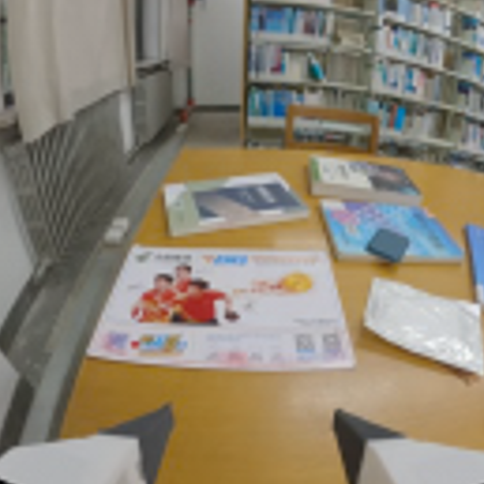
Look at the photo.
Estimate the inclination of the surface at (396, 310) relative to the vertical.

86 deg

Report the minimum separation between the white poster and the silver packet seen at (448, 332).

2.0 centimeters

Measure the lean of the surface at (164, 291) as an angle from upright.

88 deg

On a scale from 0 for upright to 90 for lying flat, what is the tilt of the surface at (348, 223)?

87 deg

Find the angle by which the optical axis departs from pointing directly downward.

55 deg

